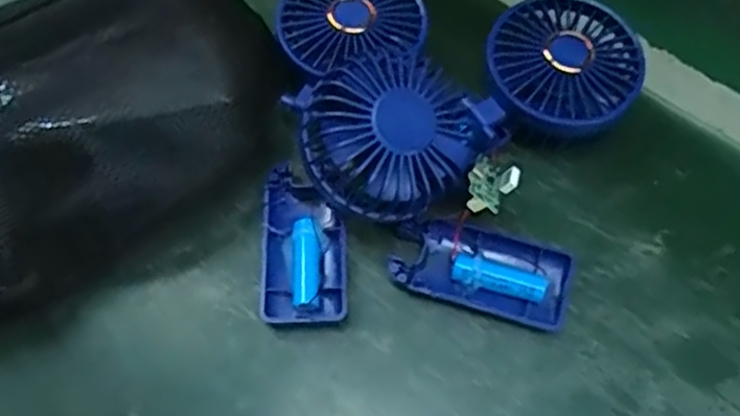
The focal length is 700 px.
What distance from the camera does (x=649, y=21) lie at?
1.639 feet

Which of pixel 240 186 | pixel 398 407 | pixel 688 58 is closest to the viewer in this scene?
pixel 398 407

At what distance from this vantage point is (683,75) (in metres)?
0.44

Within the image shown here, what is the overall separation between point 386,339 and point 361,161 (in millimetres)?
99

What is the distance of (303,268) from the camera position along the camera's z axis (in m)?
0.38

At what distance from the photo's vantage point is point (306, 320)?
1.213ft

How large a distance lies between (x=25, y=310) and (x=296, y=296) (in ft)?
0.46

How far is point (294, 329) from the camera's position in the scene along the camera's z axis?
371 millimetres

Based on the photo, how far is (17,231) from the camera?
0.34 m

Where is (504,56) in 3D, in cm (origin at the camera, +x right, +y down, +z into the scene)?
(7.6, -8.5, 39.7)

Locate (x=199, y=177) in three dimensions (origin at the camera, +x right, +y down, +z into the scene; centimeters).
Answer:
(-9.3, -1.7, 38.2)

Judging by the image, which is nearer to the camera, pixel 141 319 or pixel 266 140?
pixel 141 319

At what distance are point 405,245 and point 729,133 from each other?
21.6 cm

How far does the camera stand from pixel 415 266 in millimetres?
385

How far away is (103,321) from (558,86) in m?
0.28

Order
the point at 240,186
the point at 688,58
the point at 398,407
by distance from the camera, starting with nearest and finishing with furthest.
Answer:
the point at 398,407 → the point at 240,186 → the point at 688,58

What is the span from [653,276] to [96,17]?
335mm

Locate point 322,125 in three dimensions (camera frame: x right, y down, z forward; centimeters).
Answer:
(-2.4, -4.1, 35.0)

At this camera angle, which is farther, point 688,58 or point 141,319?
point 688,58

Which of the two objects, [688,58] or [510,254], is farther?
[688,58]

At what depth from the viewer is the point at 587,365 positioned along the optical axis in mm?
367

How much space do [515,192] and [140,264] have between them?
0.711ft

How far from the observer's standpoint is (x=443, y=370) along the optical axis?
1.216ft
